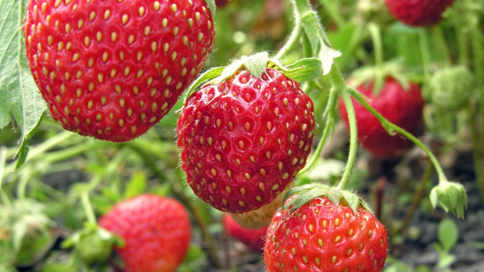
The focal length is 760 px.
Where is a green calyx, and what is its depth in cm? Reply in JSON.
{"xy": [258, 70], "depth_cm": 16.3}
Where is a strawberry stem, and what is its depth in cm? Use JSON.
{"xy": [351, 122], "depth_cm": 17.8}
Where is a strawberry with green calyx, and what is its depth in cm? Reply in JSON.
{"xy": [246, 131], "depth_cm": 16.0}
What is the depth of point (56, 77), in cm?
15.4
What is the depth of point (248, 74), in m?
0.16
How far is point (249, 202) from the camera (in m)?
0.16
